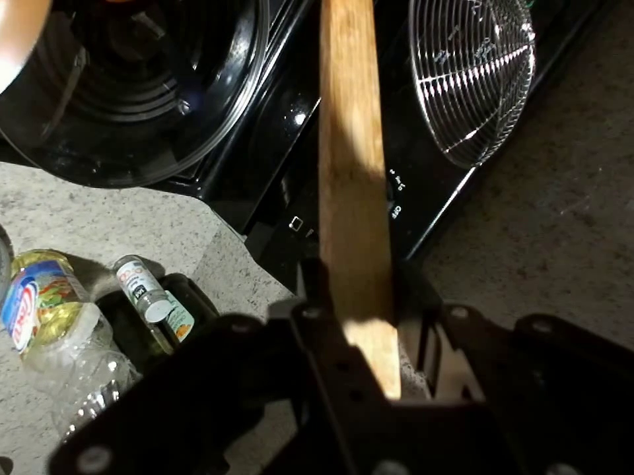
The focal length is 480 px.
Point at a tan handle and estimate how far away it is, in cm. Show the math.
Pixel: (353, 202)
Opposite edges: (319, 202), (385, 197)
Apparent span = sqrt((385 - 319)**2 + (202 - 197)**2) = 66 px
Actual span ~ 2.4 cm
Depth = focal length * actual span / apparent span = 480 * 2.4 / 66 = 17.5 cm
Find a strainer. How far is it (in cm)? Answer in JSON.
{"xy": [471, 33], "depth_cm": 43.8}
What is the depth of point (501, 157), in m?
0.52
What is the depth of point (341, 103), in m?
0.18
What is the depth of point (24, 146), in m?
0.46
